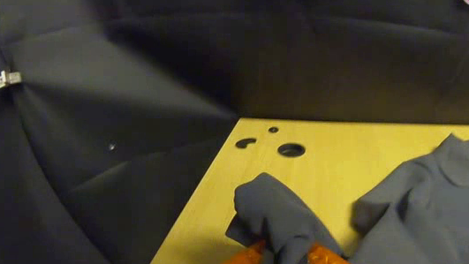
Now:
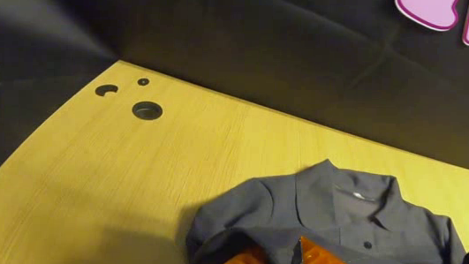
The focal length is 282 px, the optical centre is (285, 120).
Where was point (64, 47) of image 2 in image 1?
[186, 115]
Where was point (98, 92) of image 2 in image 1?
[239, 146]
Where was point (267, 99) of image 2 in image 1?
[391, 114]
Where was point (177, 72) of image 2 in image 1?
[298, 115]
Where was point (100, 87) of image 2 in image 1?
[239, 142]
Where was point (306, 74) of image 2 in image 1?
[418, 81]
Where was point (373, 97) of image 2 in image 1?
out of view
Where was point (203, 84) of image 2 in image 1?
[331, 116]
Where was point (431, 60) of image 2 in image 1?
out of view
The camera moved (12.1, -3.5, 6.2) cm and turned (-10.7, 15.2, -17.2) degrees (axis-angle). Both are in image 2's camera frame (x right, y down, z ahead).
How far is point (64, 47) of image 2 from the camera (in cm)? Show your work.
In image 1: (186, 115)
Lens distortion: too large to triangulate
Depth ≈ 42.5 cm
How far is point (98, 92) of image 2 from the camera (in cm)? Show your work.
In image 1: (239, 146)
Lens distortion: too large to triangulate
Depth ≈ 45.2 cm
